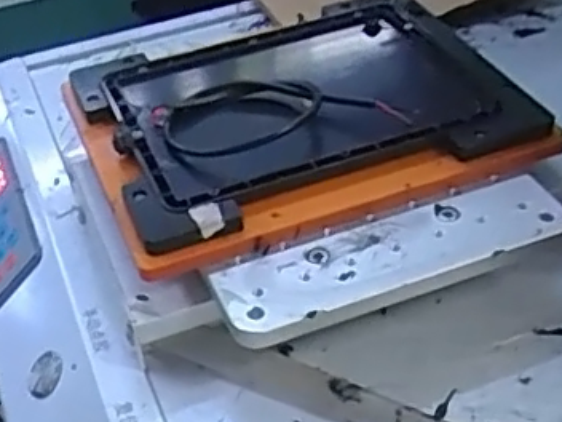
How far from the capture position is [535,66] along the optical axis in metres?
0.511

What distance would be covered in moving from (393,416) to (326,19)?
223mm

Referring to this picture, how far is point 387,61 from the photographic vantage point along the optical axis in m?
0.439

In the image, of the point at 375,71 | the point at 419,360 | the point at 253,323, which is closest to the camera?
the point at 253,323

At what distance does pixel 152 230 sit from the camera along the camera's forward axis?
1.159ft

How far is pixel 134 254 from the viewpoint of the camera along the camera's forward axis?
35.7 cm

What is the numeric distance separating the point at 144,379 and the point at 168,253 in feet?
0.196

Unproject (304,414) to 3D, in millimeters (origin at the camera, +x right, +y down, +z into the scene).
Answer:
(9, 80, 348)

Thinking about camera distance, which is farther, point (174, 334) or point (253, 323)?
point (174, 334)

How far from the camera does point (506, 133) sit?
0.400 m

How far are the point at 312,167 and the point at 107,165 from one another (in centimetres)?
9.6

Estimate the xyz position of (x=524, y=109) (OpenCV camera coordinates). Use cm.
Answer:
(11.1, -4.6, 41.2)

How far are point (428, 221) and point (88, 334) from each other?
0.512ft

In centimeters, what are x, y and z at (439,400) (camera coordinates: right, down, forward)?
(6.3, 7.5, 35.4)

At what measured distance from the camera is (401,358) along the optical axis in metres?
0.373

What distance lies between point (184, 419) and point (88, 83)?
180 millimetres

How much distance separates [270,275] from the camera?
1.154 feet

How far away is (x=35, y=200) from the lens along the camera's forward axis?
18.41 inches

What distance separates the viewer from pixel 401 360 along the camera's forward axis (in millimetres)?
372

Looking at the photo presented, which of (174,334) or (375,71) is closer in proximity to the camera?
(174,334)

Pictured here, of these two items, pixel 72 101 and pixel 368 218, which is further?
pixel 72 101

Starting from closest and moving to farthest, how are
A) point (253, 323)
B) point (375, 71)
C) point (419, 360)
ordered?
point (253, 323), point (419, 360), point (375, 71)

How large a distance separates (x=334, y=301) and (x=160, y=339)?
0.269 feet
